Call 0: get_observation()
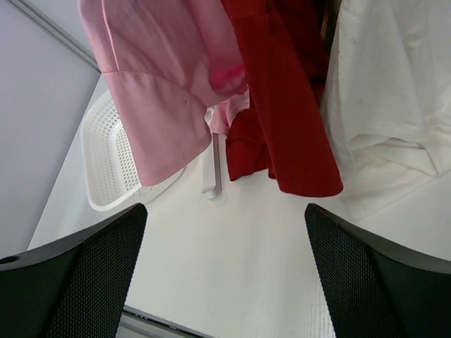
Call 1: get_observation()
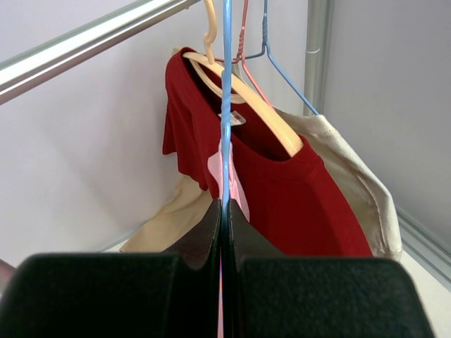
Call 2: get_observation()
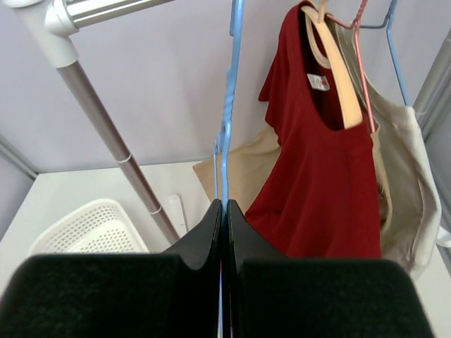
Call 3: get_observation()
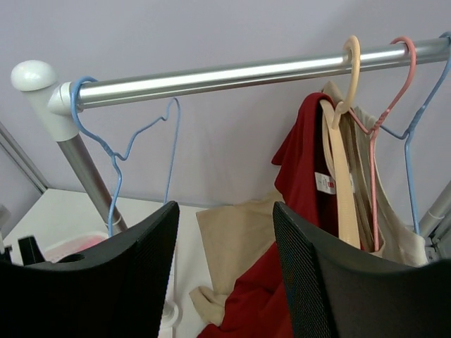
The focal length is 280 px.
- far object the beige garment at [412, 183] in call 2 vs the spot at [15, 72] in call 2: spot at [15, 72] in call 2
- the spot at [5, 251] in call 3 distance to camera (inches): 15.7
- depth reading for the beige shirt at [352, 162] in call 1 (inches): 11.2
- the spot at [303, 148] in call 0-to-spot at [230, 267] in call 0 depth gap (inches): 8.6
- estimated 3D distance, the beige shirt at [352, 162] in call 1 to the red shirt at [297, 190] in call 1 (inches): 3.5
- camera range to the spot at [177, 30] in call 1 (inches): 19.5
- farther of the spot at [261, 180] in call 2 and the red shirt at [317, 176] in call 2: spot at [261, 180] in call 2
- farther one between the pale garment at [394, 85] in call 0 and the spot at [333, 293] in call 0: pale garment at [394, 85] in call 0
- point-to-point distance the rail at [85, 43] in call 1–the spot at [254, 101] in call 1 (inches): 5.5
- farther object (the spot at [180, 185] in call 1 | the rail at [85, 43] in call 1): spot at [180, 185] in call 1
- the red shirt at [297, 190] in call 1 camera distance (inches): 9.2
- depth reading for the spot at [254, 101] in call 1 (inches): 9.8
